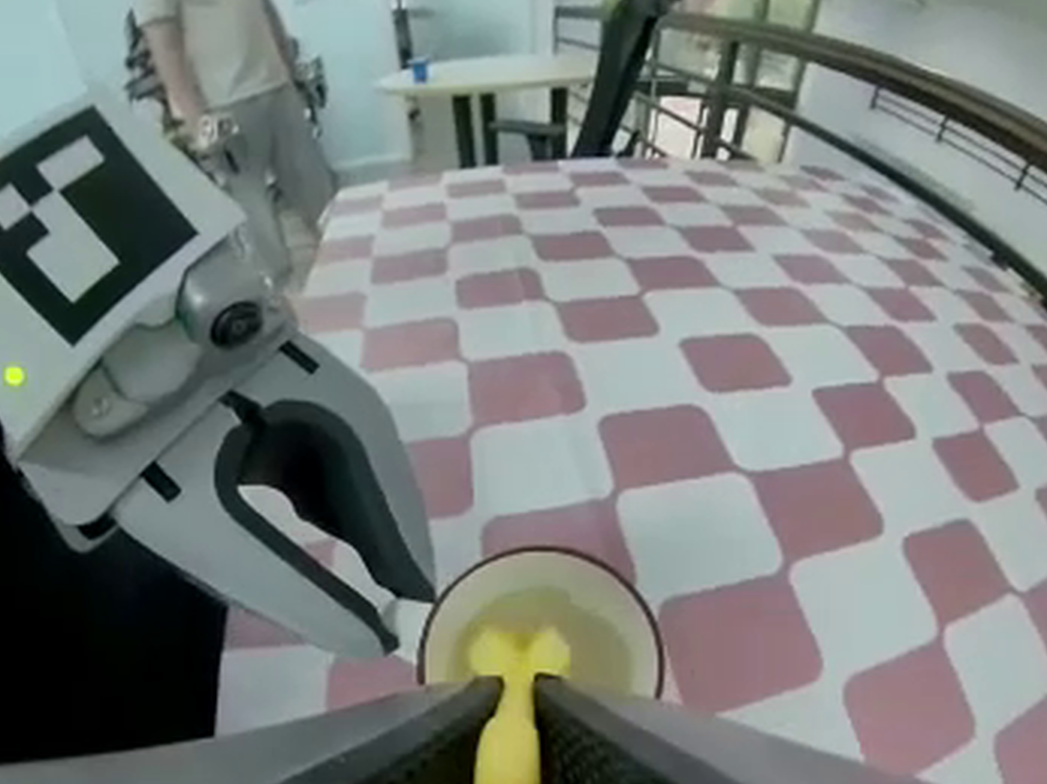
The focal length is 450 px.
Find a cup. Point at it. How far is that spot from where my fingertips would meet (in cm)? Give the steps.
Where the fingertips would meet: at (499, 662), depth: about 10.7 cm
Cup: at (526, 586), depth: about 15.7 cm
Forward = object depth - fingertip depth = 15.7 - 10.7 = 5.0 cm
Right of the fingertips: about 0.7 cm
Down from the fingertips: about -0.4 cm
Straight-line distance = sqrt(forward^2 + right^2 + down^2) = sqrt(5.0^2 + 0.7^2 + (-0.4)^2) = 5.1 cm
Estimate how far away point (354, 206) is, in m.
0.559
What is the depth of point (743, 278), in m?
0.420
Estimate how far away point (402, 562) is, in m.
0.160
